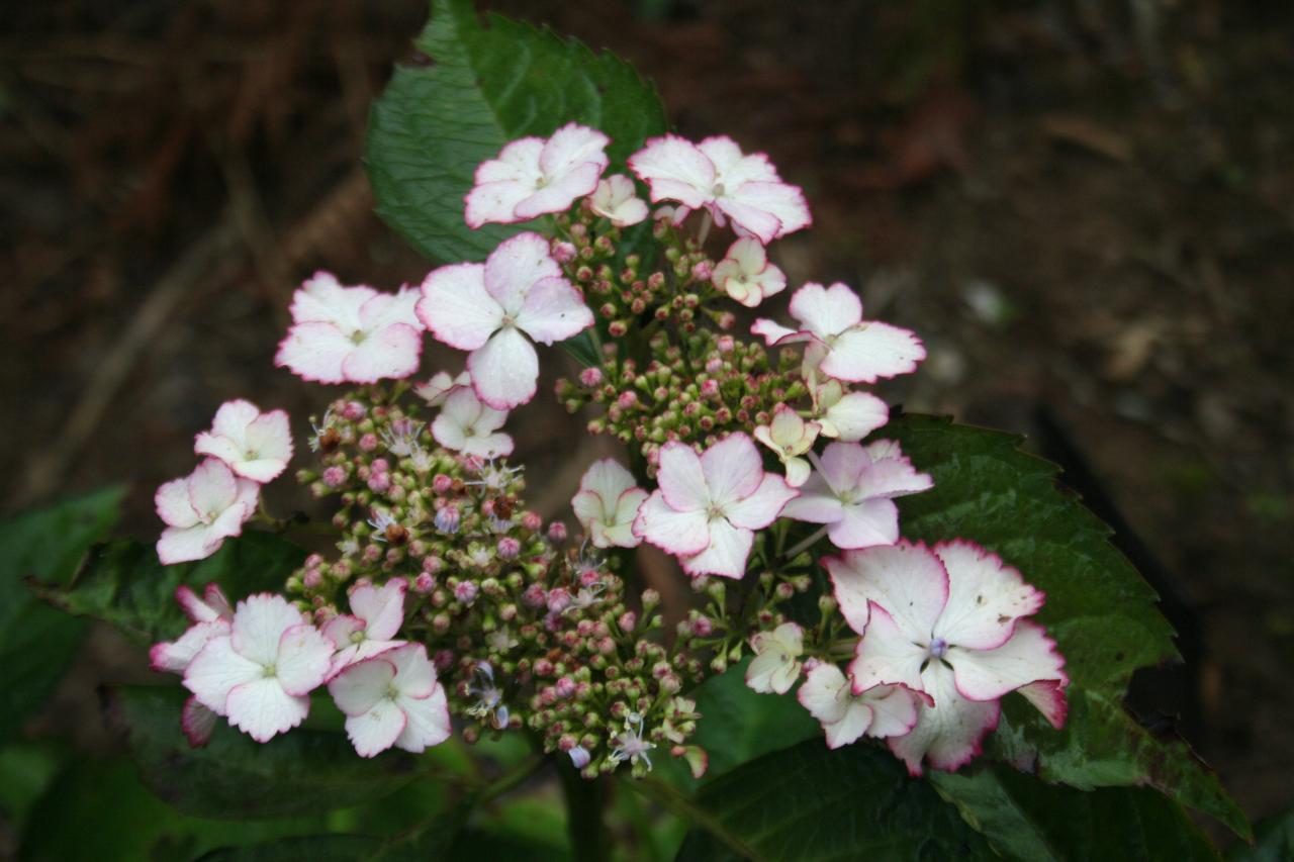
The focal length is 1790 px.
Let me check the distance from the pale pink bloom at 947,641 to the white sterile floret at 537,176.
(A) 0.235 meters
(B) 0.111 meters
B

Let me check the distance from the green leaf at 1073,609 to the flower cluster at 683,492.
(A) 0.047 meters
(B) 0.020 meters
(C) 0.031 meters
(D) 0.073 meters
D

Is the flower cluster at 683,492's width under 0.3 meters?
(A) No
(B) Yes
B

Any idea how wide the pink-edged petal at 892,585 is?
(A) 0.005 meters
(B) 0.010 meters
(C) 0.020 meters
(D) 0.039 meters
C

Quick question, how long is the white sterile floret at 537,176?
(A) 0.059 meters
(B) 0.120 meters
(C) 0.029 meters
C

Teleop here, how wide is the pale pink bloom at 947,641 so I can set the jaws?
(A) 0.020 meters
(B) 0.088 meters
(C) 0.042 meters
C

